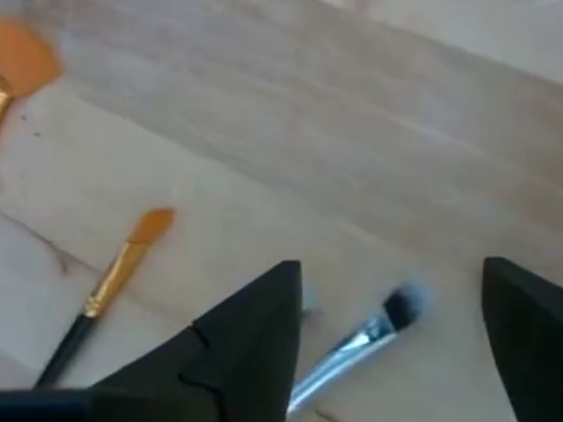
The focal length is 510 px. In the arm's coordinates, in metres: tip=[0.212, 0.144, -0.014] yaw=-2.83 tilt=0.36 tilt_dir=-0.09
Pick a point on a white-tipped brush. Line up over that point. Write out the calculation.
White-tipped brush: pixel (400, 309)
Going straight down, the gripper lands at: (412, 271)
Gap right in the picture: about -0.002 m
Gap up in the picture: about -0.009 m
Picture right, in the arm's axes = (cos(yaw), sin(yaw)) = (cos(-2.83), sin(-2.83)) = (-0.952, -0.307)
Picture up, in the arm's axes = (-sin(yaw), cos(yaw)) = (0.307, -0.952)
Move = gap right * picture right + gap up * picture up = -0.002 * (-0.952, -0.307) + (-0.009) * (0.307, -0.952) = (-0.001, 0.009) m
Target = tip + move = (0.212, 0.144) + (-0.001, 0.009) = (0.211, 0.153) m
Distance to move = sqrt((-0.001)^2 + 0.009^2) = 0.009 m
Lined up already (within 0.02 m)? 0.009 < 0.02, so yes
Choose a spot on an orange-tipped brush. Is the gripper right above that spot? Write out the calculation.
Orange-tipped brush: pixel (157, 218)
Going straight down, the gripper lands at: (412, 271)
Gap right in the picture: about -0.069 m
Gap up in the picture: about 0.008 m
Picture right, in the arm's axes = (cos(yaw), sin(yaw)) = (cos(-2.83), sin(-2.83)) = (-0.952, -0.307)
Picture up, in the arm's axes = (-sin(yaw), cos(yaw)) = (0.307, -0.952)
Move = gap right * picture right + gap up * picture up = -0.069 * (-0.952, -0.307) + 0.008 * (0.307, -0.952) = (0.068, 0.014) m
Target = tip + move = (0.212, 0.144) + (0.068, 0.014) = (0.280, 0.158) m
Distance to move = sqrt(0.068^2 + 0.014^2) = 0.069 m
Lined up (within 0.02 m)? 0.069 >= 0.02, so no
